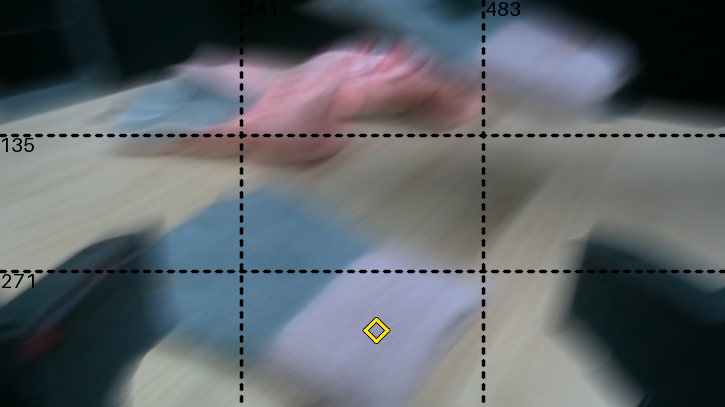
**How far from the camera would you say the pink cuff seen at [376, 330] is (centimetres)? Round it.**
15 centimetres

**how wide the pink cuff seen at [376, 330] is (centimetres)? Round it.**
5 centimetres

